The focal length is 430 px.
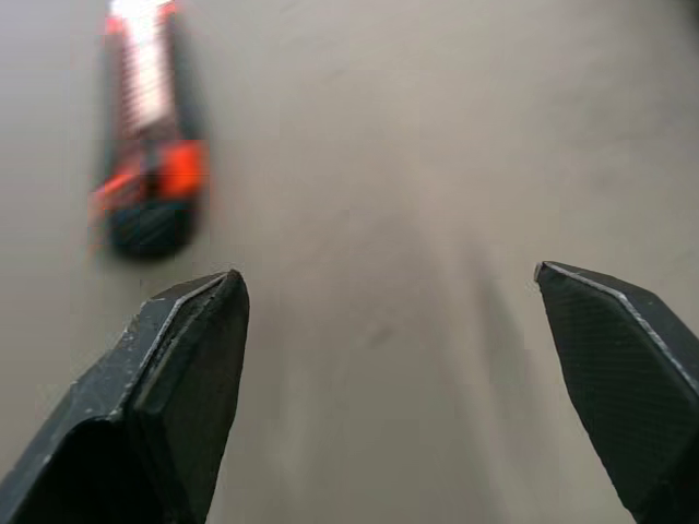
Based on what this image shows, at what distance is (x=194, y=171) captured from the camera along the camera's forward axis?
15.5 centimetres

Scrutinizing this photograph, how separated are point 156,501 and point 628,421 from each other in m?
0.07

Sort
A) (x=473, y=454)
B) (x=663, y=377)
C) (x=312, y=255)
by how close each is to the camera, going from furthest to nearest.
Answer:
1. (x=312, y=255)
2. (x=473, y=454)
3. (x=663, y=377)

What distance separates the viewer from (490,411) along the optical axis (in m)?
0.13

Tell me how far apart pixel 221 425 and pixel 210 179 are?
0.10 meters

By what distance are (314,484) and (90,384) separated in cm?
7.3

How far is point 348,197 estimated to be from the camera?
0.16m

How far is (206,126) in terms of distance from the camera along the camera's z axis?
161 millimetres

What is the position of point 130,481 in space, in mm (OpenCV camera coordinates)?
(-30, 30, 57)

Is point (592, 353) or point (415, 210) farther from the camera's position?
point (415, 210)

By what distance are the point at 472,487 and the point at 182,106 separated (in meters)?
0.16

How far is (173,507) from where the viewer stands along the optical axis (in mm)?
62

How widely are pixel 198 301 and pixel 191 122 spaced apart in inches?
4.33

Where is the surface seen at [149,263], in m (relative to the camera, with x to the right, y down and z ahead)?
(-0.066, 0.001, 0.141)

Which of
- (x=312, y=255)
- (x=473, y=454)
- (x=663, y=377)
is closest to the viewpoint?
(x=663, y=377)

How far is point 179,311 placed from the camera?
0.231 feet

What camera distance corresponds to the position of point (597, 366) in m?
0.08

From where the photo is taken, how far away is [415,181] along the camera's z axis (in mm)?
161

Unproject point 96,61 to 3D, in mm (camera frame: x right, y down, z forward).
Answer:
(-100, -79, 169)

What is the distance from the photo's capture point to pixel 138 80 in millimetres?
166

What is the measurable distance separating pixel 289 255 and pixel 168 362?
0.09 metres

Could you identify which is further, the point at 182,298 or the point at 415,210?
the point at 415,210

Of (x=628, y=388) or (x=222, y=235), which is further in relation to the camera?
(x=222, y=235)
